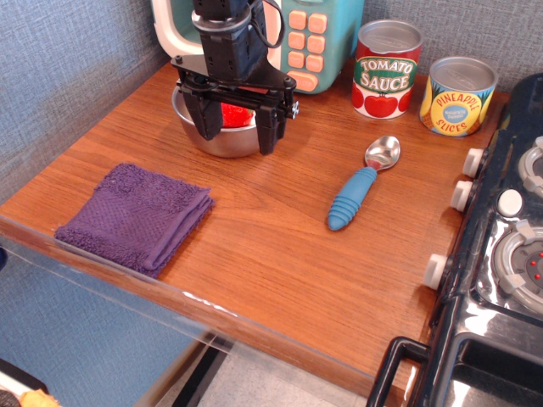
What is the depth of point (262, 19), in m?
0.370
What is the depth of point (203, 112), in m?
0.408
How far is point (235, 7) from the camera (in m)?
0.332
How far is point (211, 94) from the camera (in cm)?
39.8
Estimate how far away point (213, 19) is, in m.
0.338
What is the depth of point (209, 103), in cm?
41.8
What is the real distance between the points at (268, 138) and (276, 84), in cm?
4.5
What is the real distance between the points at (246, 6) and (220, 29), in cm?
3.0
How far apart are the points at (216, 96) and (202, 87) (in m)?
0.013
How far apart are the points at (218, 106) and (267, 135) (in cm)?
6.4
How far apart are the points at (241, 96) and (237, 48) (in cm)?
4.4
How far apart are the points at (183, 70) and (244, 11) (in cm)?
7.9
